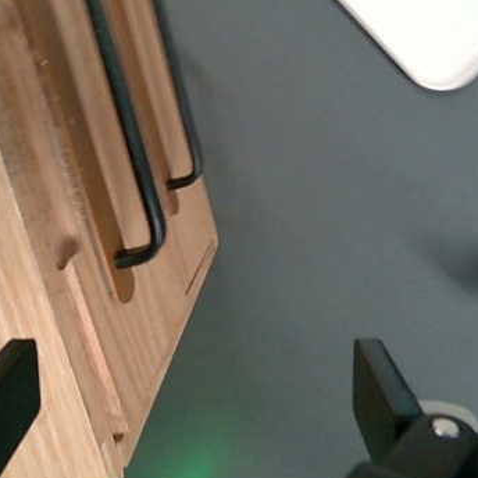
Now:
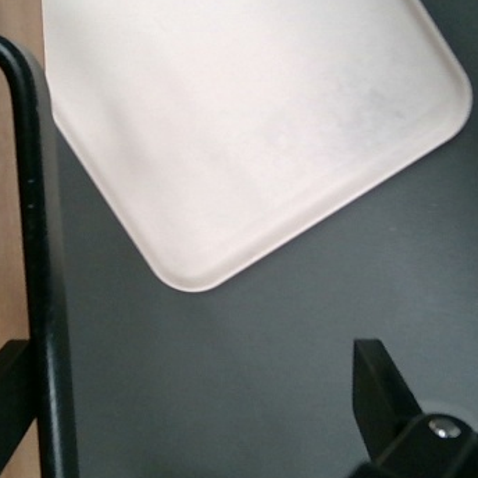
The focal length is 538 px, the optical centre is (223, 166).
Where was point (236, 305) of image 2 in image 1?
out of view
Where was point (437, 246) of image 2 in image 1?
out of view
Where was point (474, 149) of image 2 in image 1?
out of view
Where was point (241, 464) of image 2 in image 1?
out of view
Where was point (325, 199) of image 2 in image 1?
out of view
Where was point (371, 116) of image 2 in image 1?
out of view
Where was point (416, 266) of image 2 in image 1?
out of view
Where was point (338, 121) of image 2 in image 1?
out of view
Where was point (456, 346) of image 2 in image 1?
out of view
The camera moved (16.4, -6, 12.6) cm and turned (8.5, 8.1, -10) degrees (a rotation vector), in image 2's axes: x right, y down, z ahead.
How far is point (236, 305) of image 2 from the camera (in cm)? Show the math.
Same point in image 1: out of view, so can't triangulate
Depth ~ 42.2 cm
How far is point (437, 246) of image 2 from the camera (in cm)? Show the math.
Same point in image 1: out of view, so can't triangulate
Depth ~ 41.2 cm
